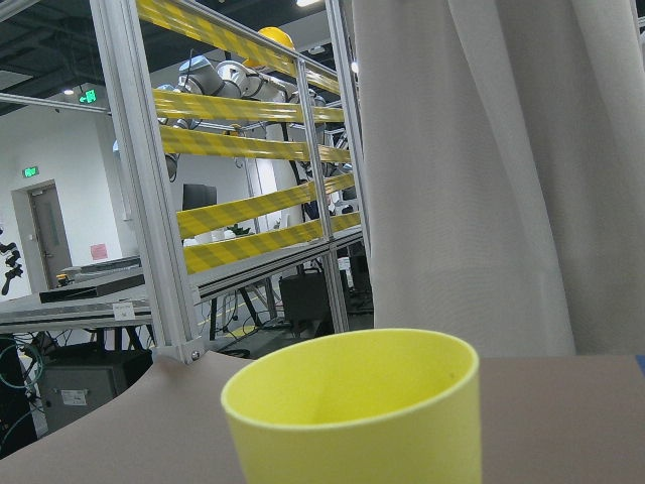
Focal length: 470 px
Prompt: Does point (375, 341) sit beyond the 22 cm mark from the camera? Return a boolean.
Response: False

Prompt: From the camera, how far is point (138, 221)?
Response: 44 cm

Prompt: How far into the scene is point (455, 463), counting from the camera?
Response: 12 cm

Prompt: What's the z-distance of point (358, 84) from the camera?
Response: 96 cm

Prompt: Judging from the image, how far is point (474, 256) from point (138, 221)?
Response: 66 cm

